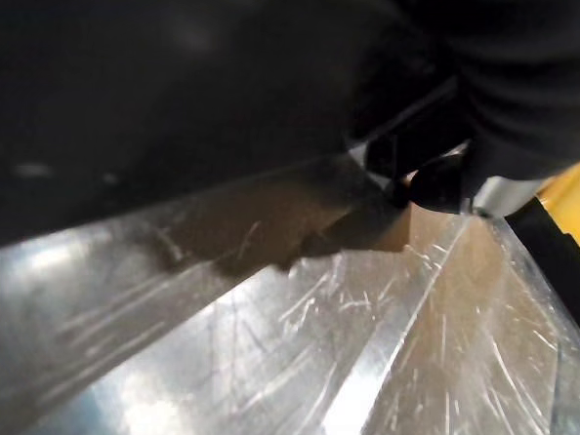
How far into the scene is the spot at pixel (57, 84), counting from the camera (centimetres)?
7.6 cm.
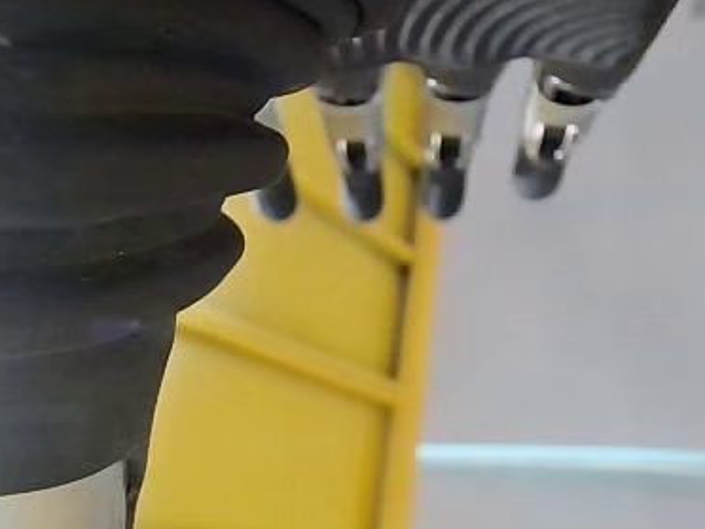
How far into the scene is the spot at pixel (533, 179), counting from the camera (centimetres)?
16.6 cm.
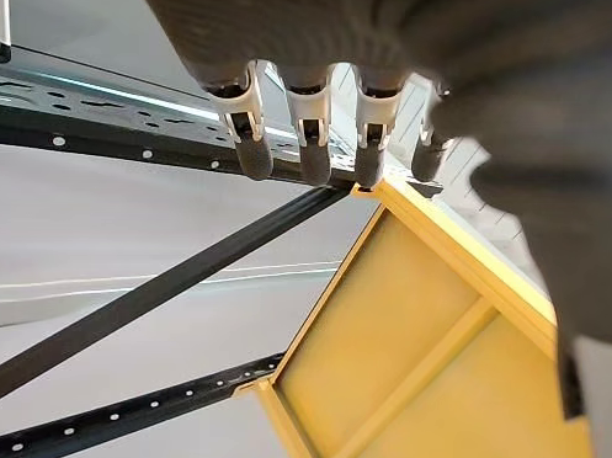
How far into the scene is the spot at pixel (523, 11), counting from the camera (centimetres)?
4.1 cm.
